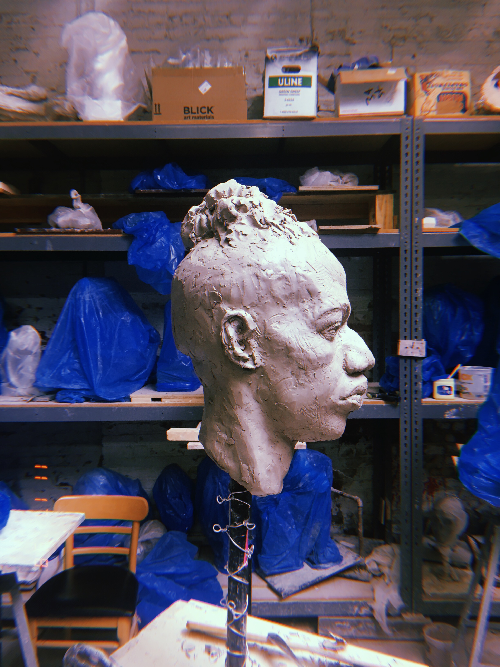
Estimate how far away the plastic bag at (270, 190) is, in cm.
286.9
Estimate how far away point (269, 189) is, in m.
2.794
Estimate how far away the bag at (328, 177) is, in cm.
294.2
